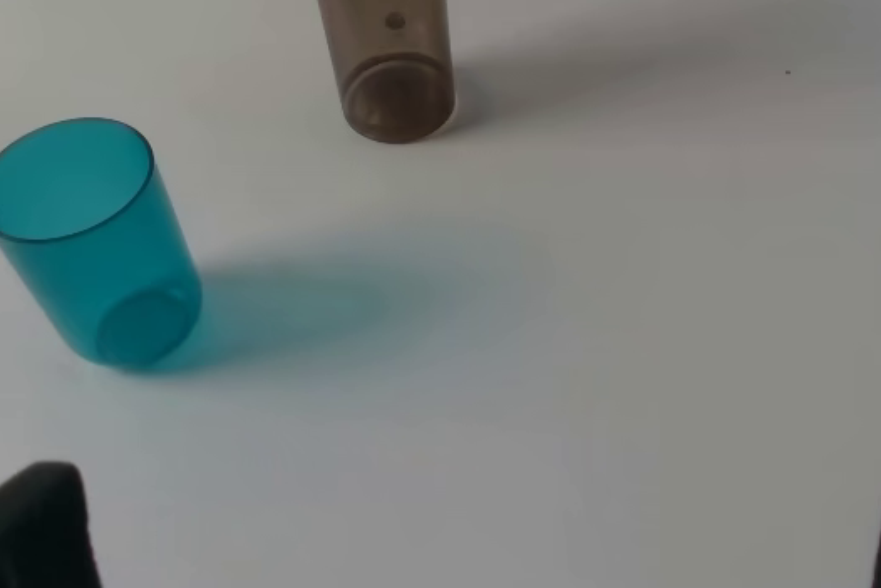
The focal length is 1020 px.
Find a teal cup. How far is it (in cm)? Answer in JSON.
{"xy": [86, 243], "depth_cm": 36.8}
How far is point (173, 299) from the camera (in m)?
0.42
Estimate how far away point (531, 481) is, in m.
0.38
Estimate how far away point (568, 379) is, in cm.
40.7
